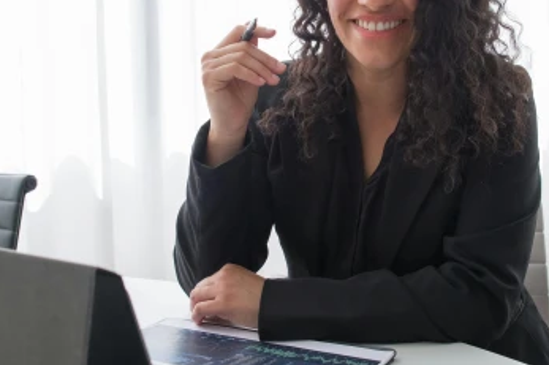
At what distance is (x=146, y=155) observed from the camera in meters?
2.87

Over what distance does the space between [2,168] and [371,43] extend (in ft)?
5.54

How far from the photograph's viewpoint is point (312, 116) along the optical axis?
1.55m

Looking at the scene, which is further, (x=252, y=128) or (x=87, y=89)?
(x=87, y=89)

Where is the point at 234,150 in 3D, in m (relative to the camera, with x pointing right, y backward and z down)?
(-0.07, -1.57, -0.06)

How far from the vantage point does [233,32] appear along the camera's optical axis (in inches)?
59.4

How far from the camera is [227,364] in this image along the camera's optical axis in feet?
3.60

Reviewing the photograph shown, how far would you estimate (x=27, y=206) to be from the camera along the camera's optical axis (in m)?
2.89

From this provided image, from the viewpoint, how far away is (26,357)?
2.34ft

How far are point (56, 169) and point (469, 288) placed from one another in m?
1.85

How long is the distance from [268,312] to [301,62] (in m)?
0.60

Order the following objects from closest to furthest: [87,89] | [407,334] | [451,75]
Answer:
[407,334], [451,75], [87,89]

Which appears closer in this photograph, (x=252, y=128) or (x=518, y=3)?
(x=252, y=128)

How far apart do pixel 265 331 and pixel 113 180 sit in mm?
1766

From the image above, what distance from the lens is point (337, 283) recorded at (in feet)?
4.18

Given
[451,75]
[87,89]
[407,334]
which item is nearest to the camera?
[407,334]

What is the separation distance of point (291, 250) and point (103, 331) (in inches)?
35.2

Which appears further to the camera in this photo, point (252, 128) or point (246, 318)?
point (252, 128)

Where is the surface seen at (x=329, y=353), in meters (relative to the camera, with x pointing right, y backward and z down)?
(0.07, -1.17, 0.22)

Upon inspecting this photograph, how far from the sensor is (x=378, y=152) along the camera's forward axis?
1575 mm

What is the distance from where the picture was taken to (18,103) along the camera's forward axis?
9.26 feet

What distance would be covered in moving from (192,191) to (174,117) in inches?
55.3

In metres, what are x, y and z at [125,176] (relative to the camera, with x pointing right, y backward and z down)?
(-0.48, -2.92, -0.02)
